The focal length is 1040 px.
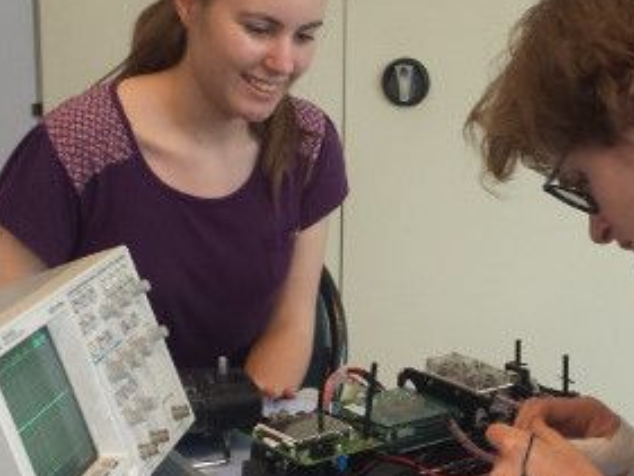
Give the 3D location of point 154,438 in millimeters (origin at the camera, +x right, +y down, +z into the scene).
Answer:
(-156, 194, 1014)

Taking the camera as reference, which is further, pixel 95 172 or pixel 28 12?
pixel 28 12

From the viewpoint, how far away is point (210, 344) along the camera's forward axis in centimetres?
177

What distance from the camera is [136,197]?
164 centimetres

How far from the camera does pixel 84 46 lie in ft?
8.92

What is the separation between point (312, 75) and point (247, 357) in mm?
1009

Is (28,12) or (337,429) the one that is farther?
(28,12)

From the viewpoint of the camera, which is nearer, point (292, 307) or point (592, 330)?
point (292, 307)

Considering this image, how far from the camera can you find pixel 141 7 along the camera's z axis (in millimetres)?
2652

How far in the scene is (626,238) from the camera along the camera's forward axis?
3.28 ft

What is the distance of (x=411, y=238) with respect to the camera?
260cm

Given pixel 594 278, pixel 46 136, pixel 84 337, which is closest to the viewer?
pixel 84 337

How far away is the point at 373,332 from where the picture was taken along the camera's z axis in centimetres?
267

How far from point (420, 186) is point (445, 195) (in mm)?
66

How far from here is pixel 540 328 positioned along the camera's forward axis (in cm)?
256

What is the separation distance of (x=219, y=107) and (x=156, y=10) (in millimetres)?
221

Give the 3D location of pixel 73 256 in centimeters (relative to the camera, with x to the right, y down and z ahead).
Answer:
(-38, 3, 166)

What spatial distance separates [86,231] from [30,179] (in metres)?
0.12

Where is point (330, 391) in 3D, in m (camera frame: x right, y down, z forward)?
(0.02, 0.19, 1.25)

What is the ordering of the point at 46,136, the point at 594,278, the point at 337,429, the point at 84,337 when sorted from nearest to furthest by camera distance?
the point at 84,337, the point at 337,429, the point at 46,136, the point at 594,278

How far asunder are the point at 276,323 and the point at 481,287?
910mm

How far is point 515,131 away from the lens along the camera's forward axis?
39.0 inches

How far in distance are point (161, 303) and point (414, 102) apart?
1055mm
